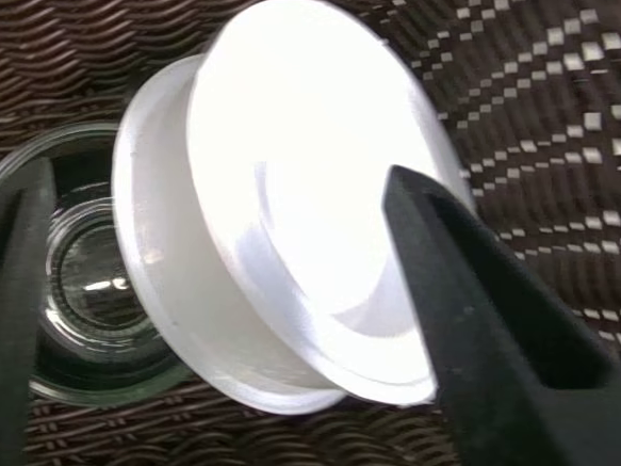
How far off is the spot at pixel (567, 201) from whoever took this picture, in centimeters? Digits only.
19.3

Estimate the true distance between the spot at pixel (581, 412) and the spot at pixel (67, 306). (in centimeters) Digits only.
16.2

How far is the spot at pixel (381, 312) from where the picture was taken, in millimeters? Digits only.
163

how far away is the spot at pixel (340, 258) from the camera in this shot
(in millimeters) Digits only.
158

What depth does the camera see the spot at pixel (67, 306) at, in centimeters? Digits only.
21.0

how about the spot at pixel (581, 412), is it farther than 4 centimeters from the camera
yes

